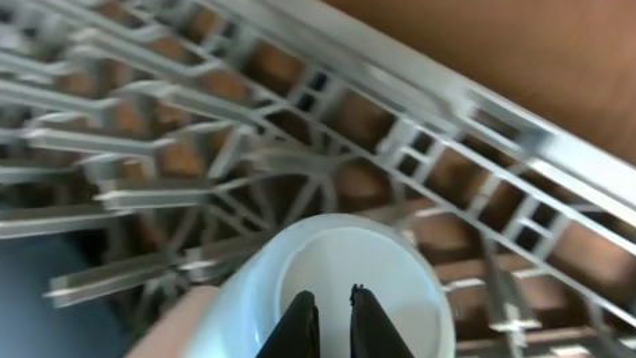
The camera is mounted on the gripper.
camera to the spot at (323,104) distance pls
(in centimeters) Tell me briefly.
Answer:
The depth of the spot at (323,104) is 24.4cm.
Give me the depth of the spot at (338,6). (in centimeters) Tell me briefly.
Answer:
Looking through the camera, the spot at (338,6) is about 26.0cm away.
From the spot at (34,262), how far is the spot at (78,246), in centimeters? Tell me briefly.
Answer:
distance from the spot at (34,262) to the spot at (78,246) is roughly 2.8cm
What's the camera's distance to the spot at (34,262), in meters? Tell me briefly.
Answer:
The z-distance from the camera to the spot at (34,262) is 0.232m.
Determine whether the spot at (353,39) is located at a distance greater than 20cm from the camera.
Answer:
no
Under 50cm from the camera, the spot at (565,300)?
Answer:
yes
